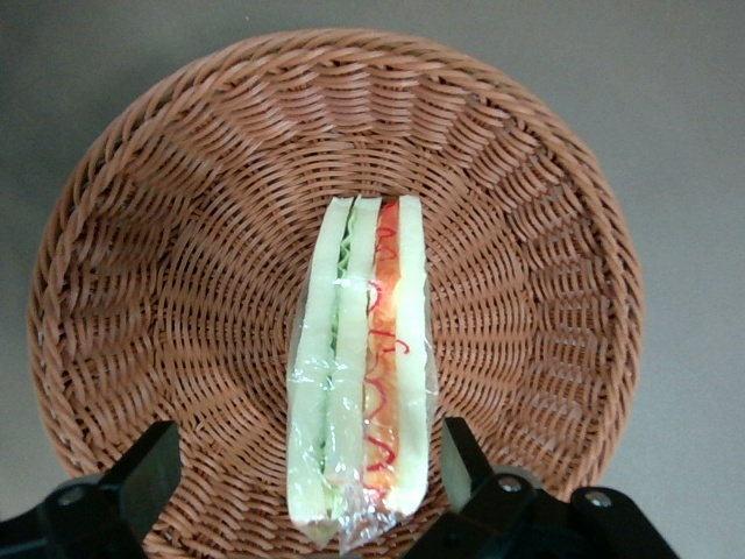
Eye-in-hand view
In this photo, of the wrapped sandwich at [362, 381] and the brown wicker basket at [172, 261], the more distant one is the brown wicker basket.
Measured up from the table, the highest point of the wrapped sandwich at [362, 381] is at 0.12 m.
